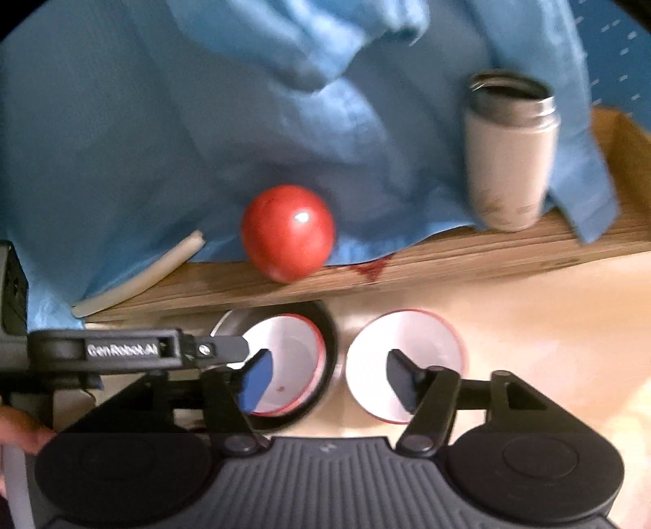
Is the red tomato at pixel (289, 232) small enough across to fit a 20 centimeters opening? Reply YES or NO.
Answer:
YES
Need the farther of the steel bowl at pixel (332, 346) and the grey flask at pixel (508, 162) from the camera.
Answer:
The steel bowl, I'd say.
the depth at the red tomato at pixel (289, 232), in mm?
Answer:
Depth: 192 millimeters.
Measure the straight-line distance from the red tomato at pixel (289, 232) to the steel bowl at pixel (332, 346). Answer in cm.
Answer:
approx 8.3 centimeters
